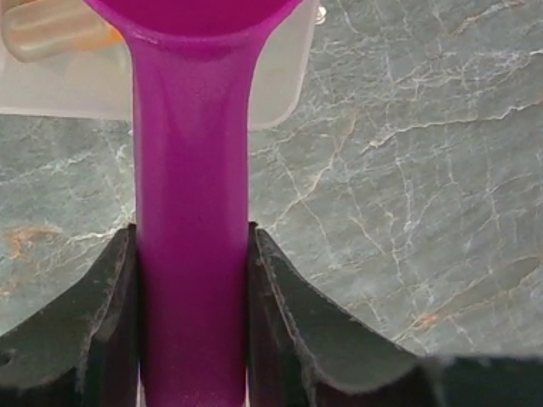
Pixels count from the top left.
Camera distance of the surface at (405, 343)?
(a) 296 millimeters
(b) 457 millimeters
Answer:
(a) 296 millimeters
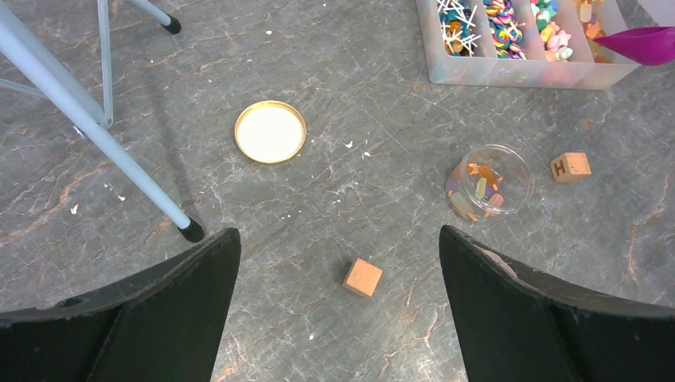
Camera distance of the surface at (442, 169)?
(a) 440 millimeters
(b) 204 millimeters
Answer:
(a) 440 millimeters
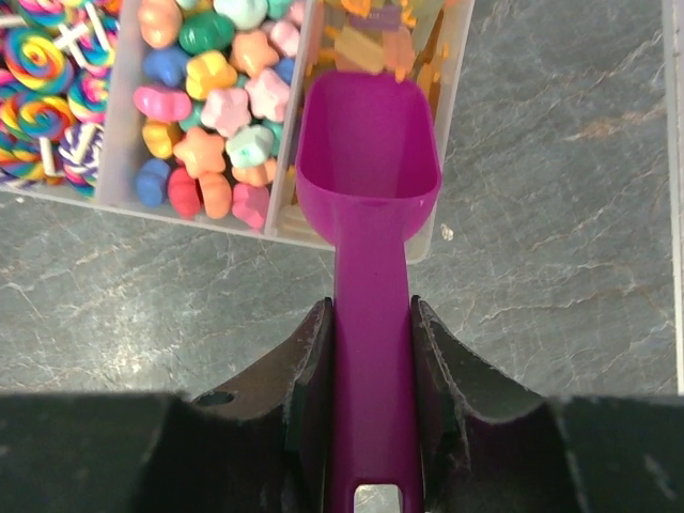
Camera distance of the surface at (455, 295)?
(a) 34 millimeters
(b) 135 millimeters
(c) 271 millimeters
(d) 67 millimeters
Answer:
(c) 271 millimeters
